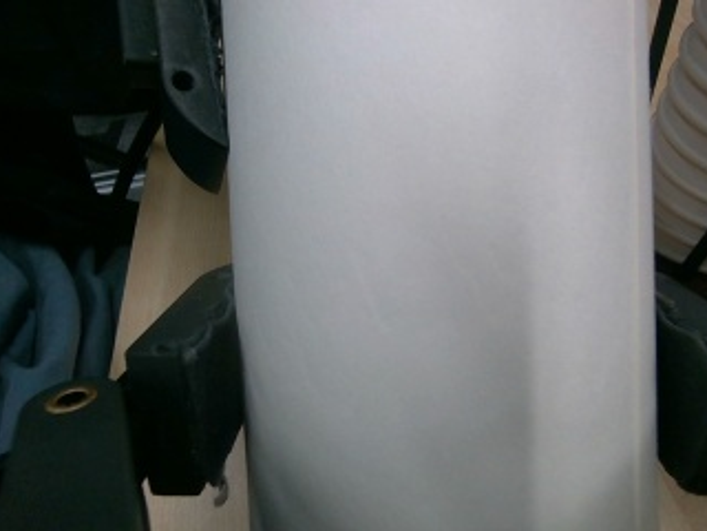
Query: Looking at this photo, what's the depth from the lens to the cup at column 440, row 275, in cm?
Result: Approximately 5.9 cm.
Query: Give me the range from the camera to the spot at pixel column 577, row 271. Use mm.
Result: About 60 mm from the camera.
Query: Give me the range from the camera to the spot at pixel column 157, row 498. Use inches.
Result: It's about 8.2 in away.
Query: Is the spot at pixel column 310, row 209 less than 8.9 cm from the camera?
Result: Yes.
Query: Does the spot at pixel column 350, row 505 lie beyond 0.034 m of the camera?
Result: Yes.
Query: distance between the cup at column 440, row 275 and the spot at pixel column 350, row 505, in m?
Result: approx 0.033 m
